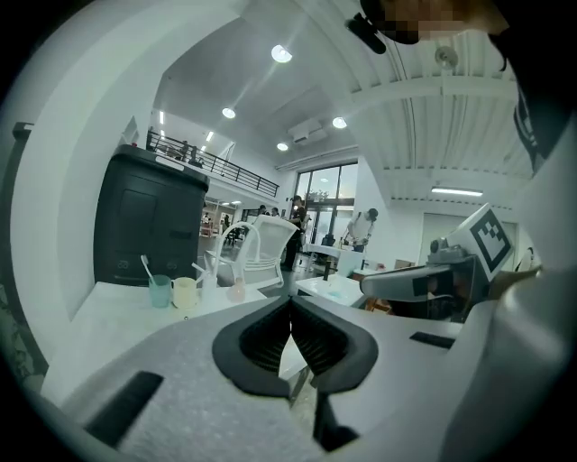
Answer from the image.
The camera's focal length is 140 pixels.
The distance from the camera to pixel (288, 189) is 6.65 m.
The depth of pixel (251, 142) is 5.32 m.
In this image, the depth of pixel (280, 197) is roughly 6.91 m.
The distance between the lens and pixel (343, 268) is 1.71 m.
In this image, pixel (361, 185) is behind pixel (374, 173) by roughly 1.96 m.
